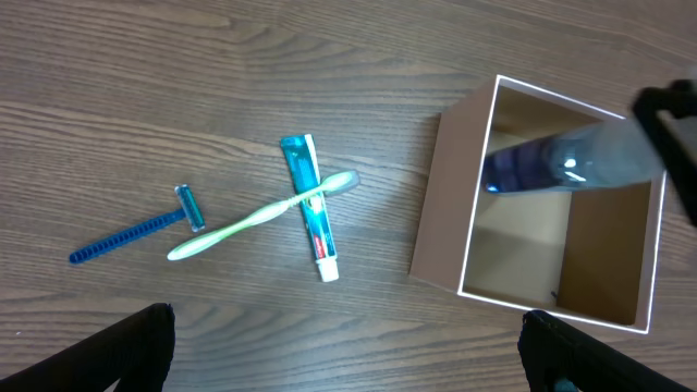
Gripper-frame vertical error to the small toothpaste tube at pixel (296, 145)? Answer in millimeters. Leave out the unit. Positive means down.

37

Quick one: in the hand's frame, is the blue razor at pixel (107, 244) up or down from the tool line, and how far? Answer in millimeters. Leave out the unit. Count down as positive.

101

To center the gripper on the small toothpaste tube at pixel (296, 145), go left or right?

left

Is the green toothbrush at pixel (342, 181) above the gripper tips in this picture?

yes

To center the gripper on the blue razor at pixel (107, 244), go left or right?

left

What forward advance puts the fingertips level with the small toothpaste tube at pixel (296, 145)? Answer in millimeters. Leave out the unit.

268

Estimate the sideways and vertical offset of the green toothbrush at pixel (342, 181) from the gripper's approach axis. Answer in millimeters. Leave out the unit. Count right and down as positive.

[-7, 66]

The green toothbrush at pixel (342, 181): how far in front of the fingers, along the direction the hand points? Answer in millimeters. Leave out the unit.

246

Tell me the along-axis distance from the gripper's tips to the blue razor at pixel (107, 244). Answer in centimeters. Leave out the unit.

18.7

